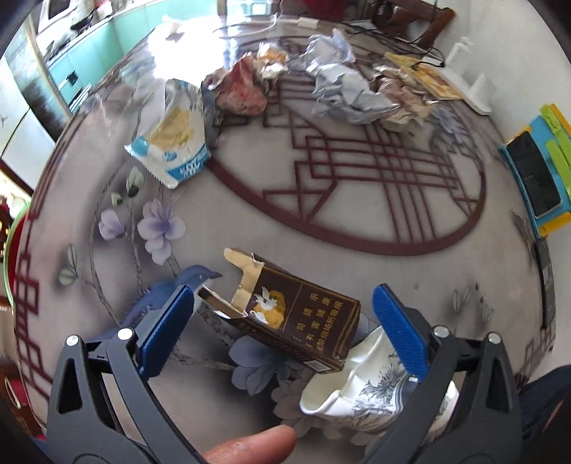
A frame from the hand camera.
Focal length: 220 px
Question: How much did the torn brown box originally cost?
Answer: The photo doesn't show what the box cost, so I can't tell.

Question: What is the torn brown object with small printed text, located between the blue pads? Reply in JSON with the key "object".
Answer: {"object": "box"}

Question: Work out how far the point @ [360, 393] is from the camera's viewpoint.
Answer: 3.8 inches.

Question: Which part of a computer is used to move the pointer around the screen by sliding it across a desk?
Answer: A mouse is used to move the pointer around the screen.

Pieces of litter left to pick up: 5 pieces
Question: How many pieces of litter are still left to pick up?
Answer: There are 5 pieces of litter left to pick up.

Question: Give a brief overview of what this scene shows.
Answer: A gripper with blue-padded fingers reaches over a table decorated with flowers and a dark red lattice pattern. A torn brown box sits between the fingers, with a crumpled white paper item beside it. More crumpled wrappers and bags lie toward the far side of the table.

